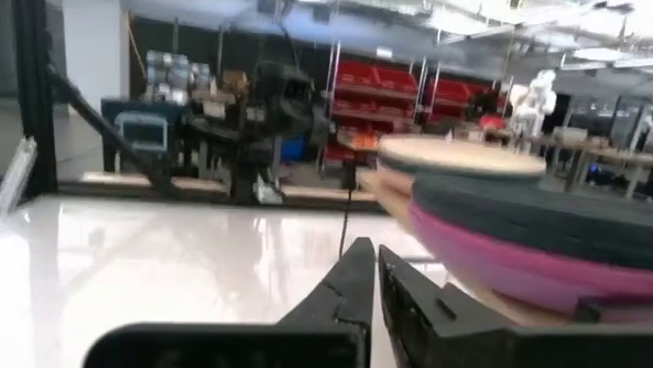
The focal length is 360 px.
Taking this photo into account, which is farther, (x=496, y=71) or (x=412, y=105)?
(x=496, y=71)

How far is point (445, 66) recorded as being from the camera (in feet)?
16.238

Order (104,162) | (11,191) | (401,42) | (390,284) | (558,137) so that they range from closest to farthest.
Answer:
(390,284), (11,191), (104,162), (558,137), (401,42)

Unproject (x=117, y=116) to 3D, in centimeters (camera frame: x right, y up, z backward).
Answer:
(-142.9, 46.2, -246.0)

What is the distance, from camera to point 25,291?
0.391 metres

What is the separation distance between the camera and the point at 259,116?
0.585 m

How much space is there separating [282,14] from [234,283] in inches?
200.06

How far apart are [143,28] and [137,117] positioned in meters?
2.364

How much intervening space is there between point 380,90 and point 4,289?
13.526 feet

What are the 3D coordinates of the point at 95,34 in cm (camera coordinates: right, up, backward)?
(-284.7, 183.7, -444.4)

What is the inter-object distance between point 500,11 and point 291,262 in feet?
17.457

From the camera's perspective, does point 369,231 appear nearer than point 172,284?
No

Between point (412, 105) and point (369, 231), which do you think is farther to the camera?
point (412, 105)

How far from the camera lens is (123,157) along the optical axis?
677mm

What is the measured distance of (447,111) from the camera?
4.465 m

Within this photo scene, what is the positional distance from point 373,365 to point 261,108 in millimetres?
413

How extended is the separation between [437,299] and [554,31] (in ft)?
19.678

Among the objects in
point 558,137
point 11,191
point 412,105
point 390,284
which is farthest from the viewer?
point 412,105

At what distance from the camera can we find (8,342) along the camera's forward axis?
0.319m

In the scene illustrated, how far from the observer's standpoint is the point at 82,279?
0.427 meters

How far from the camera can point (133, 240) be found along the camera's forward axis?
53.8 centimetres

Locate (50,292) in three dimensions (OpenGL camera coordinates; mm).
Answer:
(-304, -119, -394)

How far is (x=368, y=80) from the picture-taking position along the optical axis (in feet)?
13.735
